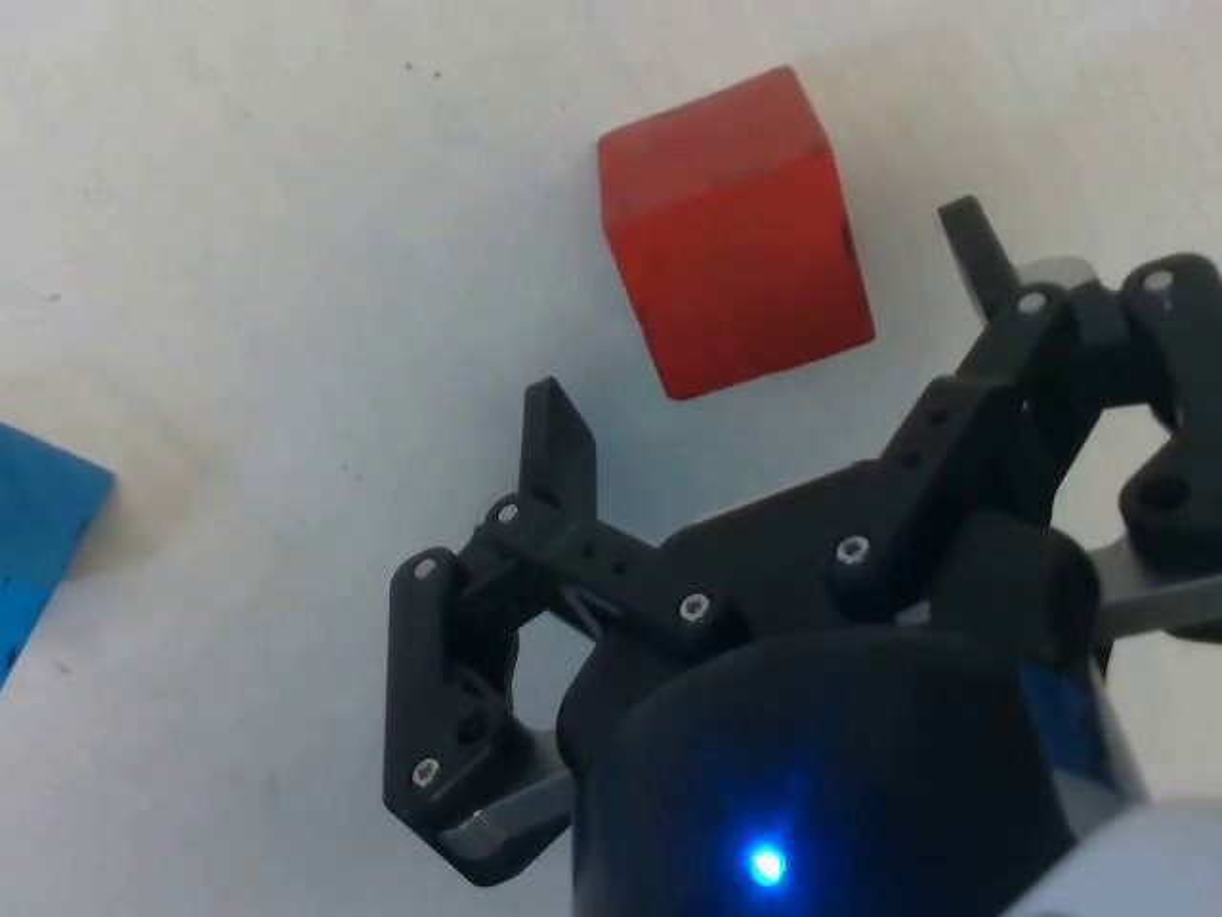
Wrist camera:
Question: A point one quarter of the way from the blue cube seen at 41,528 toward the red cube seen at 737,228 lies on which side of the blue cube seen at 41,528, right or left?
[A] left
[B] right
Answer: B

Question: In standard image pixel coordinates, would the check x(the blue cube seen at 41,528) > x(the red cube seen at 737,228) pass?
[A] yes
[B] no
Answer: B

